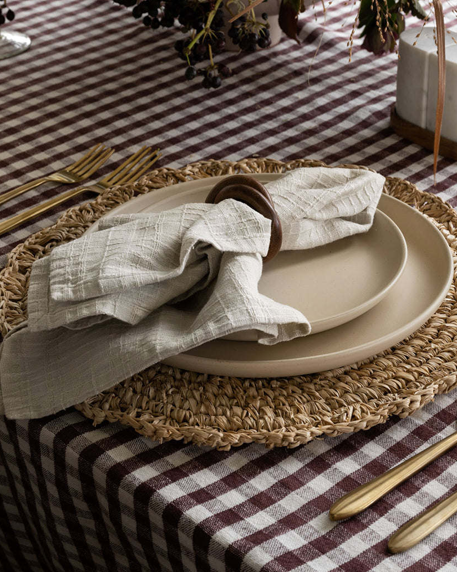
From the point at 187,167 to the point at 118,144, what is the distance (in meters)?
0.16

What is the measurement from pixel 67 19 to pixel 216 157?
21.2 inches

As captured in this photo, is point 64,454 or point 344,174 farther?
point 344,174

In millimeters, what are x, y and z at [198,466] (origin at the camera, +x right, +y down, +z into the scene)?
(-22, 132, 588)

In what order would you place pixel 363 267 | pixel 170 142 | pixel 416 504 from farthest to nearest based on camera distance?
pixel 170 142
pixel 363 267
pixel 416 504

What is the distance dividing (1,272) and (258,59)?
23.9 inches

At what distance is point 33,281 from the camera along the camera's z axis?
2.18 ft

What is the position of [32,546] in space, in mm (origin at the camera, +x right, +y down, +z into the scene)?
(-188, 251, 780)

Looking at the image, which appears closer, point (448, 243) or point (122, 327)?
point (122, 327)

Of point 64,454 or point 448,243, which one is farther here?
point 448,243

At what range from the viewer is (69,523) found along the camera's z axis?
0.66 m

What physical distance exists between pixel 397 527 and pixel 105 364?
9.3 inches

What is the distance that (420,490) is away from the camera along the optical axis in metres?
0.57

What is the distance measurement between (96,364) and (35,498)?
16 cm

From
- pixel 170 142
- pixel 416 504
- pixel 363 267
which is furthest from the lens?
pixel 170 142

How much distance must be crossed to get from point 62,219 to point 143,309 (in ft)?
0.85

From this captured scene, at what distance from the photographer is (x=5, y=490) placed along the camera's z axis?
2.46 ft

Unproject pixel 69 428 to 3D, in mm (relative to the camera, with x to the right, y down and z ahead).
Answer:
(-123, 110, 622)

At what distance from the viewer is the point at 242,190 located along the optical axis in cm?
69

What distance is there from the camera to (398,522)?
54 cm

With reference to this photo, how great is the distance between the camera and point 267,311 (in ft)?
1.90

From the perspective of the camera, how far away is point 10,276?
756mm

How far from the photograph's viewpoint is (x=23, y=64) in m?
1.22
